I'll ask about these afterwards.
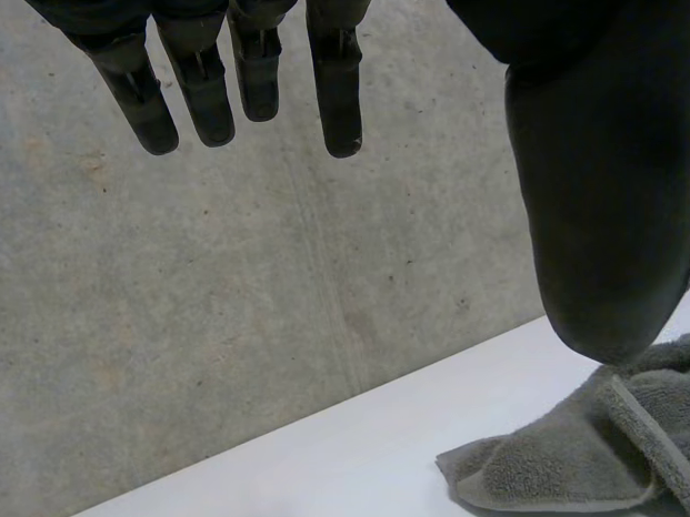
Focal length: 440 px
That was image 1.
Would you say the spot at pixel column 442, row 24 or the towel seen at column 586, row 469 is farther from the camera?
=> The spot at pixel column 442, row 24.
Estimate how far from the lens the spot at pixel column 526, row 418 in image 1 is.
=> 0.483 m.
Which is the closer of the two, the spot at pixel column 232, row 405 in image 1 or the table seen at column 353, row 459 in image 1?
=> The table seen at column 353, row 459 in image 1.
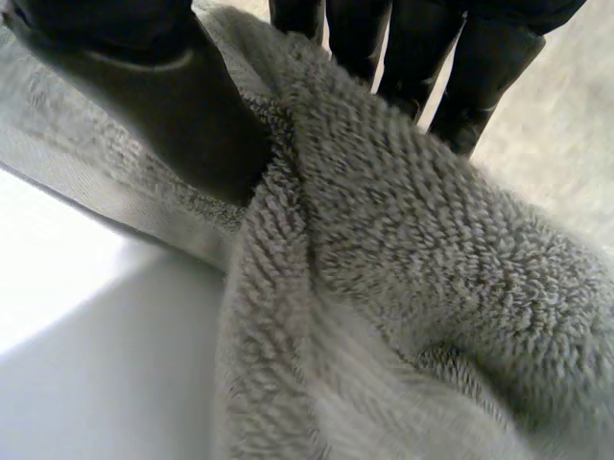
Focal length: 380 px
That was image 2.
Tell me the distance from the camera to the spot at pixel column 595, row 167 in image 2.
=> 0.457 m.
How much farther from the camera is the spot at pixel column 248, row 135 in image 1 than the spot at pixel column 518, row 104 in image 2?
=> 0.126 m.
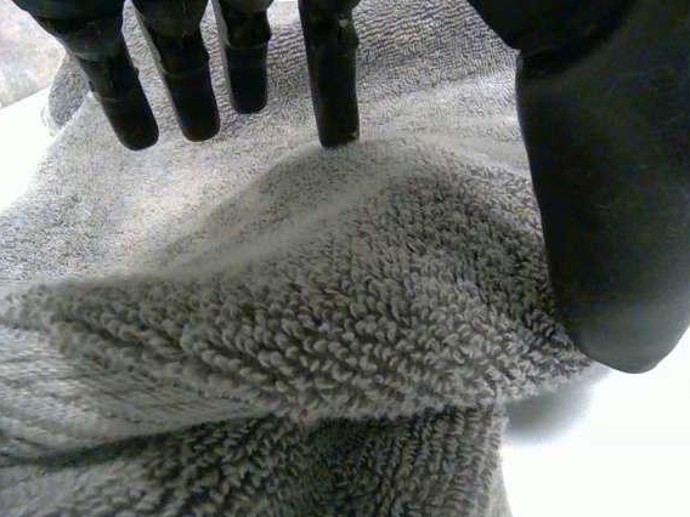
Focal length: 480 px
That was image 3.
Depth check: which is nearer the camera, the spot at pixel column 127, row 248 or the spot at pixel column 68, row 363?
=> The spot at pixel column 68, row 363.
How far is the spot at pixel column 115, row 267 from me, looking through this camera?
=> 0.198 m.
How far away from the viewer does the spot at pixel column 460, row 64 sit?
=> 0.259 m.
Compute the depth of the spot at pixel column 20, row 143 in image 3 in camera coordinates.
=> 0.471 m.
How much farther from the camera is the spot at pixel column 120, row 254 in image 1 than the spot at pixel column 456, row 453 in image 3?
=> 0.452 m.
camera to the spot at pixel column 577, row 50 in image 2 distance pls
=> 0.428 m.
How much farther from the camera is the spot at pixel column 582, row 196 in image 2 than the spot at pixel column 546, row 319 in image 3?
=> 0.368 m.
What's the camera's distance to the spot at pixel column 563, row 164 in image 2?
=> 0.470 m.
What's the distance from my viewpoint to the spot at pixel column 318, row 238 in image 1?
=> 0.632 m.
